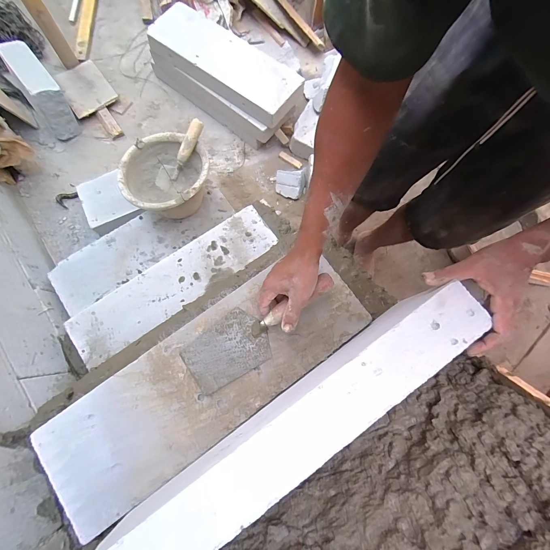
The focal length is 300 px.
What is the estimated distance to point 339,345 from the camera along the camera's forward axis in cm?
55.1

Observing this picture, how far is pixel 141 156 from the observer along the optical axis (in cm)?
93.0

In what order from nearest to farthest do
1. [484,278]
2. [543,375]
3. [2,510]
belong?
[484,278]
[2,510]
[543,375]

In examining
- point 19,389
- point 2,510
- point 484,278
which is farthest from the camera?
point 19,389

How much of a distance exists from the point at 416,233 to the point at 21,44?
1.740 metres

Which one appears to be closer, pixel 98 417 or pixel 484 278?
pixel 484 278

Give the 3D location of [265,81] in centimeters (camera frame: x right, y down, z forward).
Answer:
(-3.5, -73.7, 113.2)

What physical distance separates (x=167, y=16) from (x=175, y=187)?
2.615ft

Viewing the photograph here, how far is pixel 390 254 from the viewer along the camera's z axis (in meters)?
1.195

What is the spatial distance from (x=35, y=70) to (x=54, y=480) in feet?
5.206

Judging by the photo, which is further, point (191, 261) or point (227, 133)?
point (227, 133)

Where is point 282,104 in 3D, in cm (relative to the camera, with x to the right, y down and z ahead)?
(2.6, -63.4, 110.6)

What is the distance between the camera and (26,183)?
1.276 metres

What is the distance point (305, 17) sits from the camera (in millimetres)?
1430

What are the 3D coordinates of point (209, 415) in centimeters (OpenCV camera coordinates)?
(-11.3, 24.5, 51.8)

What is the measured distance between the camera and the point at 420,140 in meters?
0.576

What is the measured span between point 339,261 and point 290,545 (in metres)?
0.507

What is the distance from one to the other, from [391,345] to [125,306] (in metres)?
0.708

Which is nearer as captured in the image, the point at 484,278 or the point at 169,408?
the point at 484,278

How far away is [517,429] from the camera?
41.9 cm

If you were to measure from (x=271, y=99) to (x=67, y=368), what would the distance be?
1105 millimetres

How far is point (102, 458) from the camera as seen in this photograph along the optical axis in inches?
19.81

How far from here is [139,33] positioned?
1.577 meters
